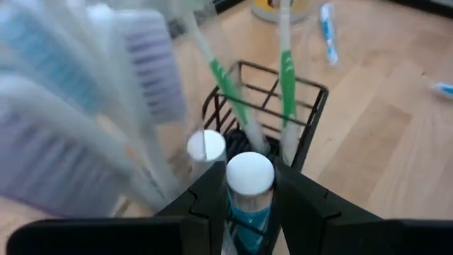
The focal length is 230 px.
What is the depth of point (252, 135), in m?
0.186
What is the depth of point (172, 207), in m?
0.065
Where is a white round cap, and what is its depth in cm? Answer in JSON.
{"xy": [250, 173], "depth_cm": 10.1}
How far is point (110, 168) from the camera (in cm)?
7.9
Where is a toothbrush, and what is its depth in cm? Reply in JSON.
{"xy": [290, 130], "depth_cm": 17.6}
